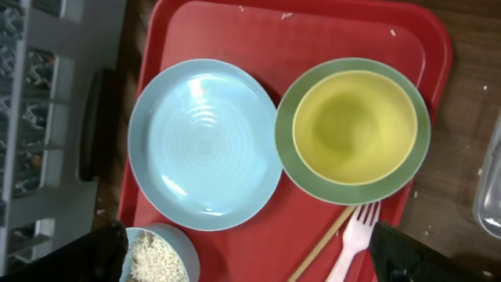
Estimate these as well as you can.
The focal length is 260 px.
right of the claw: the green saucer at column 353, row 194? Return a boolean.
true

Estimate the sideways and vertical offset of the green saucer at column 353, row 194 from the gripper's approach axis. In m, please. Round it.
0.09 right, 0.06 down

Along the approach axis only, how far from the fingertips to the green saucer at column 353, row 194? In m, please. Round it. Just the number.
0.10

